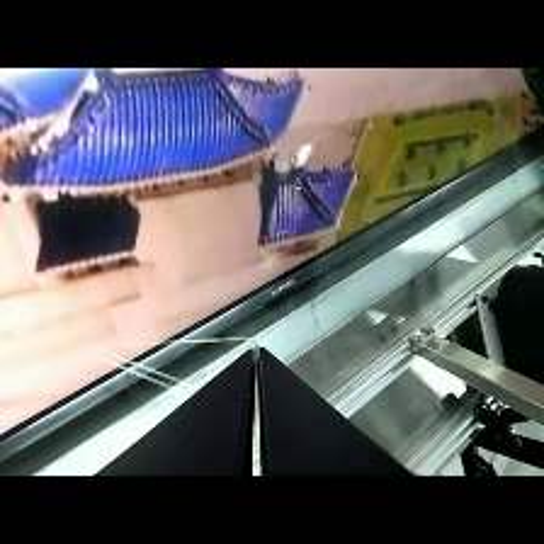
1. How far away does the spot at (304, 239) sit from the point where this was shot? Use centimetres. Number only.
54
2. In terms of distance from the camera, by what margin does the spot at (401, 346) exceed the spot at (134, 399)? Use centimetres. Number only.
16
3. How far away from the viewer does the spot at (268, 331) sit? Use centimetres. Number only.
50
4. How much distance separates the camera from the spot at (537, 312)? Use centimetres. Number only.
64
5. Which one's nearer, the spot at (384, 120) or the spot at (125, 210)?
spot at (125, 210)
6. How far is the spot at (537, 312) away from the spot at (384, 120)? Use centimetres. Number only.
27
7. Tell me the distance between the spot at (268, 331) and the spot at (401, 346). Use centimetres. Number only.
17
